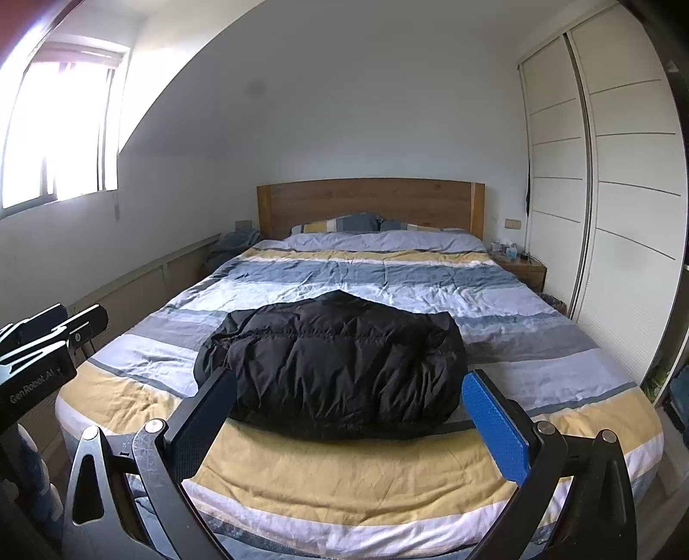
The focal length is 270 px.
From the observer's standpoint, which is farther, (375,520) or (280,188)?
(280,188)

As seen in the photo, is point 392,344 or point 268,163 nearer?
point 392,344

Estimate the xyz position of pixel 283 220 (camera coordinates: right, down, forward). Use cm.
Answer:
(-54.6, -59.6, 208.6)

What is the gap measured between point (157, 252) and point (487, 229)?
2.554 meters

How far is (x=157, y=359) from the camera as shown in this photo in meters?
0.608

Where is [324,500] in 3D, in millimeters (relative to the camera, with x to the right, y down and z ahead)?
(-39, 314, 311)

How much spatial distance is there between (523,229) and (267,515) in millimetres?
2542

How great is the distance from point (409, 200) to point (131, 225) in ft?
6.464

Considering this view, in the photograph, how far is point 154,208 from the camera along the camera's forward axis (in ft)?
4.404

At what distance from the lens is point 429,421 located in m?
0.398

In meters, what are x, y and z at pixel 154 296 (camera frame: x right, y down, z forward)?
(-1.316, 0.022, 1.437)

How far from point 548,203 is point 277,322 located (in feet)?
7.014

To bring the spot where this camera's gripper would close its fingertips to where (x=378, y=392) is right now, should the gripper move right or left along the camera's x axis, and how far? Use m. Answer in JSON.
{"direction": "right", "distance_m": 0.045}

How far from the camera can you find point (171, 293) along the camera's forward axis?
1624 millimetres

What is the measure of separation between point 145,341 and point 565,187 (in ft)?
8.133

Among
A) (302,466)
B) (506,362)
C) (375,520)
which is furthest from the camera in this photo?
(506,362)

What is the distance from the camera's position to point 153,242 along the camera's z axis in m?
1.383

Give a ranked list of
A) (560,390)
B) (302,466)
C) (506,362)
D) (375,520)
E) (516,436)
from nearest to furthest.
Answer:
(516,436)
(375,520)
(302,466)
(560,390)
(506,362)

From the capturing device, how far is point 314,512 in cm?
29.3

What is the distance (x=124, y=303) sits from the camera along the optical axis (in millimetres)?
1151

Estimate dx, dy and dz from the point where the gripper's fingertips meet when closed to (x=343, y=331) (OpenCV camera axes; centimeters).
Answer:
(-1.4, 3.7, 37.9)

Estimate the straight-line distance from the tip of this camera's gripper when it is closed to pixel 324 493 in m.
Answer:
0.335

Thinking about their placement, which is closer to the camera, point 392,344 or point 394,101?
point 392,344

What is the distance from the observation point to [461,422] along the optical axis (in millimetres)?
440

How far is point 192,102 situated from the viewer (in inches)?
55.75

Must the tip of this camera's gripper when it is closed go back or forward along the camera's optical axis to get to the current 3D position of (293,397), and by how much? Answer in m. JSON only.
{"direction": "forward", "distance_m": 0.281}

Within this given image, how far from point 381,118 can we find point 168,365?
2119mm
